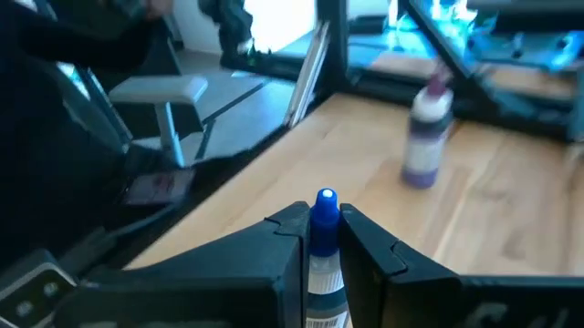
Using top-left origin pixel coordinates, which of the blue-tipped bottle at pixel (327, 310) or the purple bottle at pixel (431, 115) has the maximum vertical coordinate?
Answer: the blue-tipped bottle
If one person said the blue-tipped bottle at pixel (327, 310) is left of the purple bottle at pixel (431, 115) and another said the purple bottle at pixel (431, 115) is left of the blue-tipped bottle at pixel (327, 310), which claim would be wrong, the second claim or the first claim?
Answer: the second claim
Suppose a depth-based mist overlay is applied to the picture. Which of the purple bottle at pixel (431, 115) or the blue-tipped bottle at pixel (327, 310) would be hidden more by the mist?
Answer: the purple bottle
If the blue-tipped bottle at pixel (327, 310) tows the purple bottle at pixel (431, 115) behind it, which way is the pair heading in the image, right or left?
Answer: left
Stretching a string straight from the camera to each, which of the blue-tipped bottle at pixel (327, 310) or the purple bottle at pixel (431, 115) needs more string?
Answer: the purple bottle
